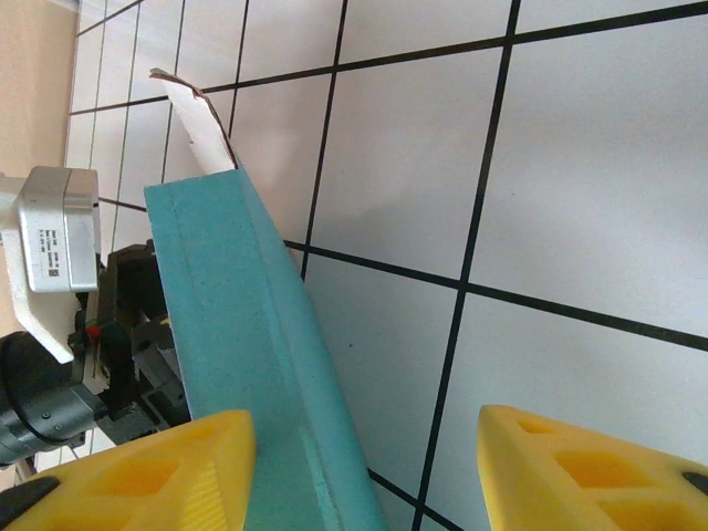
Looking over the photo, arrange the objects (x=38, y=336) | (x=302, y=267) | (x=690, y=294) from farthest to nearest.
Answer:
(x=302, y=267) → (x=38, y=336) → (x=690, y=294)

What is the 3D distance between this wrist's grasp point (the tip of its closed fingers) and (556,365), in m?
0.095

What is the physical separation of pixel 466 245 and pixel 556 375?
0.061 m

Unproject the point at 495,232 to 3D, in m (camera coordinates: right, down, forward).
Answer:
(0.056, -0.015, 0.174)

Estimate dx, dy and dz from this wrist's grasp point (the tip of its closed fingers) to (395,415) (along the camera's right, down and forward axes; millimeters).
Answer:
(17, 33, 111)

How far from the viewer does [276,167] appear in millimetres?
271

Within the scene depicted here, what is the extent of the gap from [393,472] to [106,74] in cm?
51.3

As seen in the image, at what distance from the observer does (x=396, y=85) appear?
0.688 feet

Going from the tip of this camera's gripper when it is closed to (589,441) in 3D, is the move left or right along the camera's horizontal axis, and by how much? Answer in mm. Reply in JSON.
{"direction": "right", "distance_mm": 37}

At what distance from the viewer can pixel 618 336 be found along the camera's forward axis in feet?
0.472

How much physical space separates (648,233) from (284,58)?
8.81 inches

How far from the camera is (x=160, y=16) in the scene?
15.45 inches

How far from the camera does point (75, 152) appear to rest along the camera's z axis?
54.9 cm

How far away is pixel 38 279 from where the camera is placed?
0.161 m

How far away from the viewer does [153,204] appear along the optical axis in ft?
0.391

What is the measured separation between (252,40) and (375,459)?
0.891 feet

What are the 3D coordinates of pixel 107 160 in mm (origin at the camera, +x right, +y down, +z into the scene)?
(-267, -119, 472)

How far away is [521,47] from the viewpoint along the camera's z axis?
169mm

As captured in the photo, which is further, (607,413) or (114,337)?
(114,337)

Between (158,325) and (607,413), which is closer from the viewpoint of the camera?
(607,413)

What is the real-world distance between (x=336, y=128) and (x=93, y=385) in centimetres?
16.9

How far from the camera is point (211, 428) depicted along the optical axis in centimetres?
8.0

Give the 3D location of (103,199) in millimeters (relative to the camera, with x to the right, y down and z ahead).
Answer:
(-274, -77, 476)

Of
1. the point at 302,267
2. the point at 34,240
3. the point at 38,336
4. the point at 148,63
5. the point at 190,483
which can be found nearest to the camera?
the point at 190,483

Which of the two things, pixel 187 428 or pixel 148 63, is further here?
pixel 148 63

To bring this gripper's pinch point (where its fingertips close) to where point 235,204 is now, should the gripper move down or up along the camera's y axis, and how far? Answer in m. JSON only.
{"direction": "up", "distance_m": 0.052}

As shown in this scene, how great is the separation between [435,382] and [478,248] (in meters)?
0.061
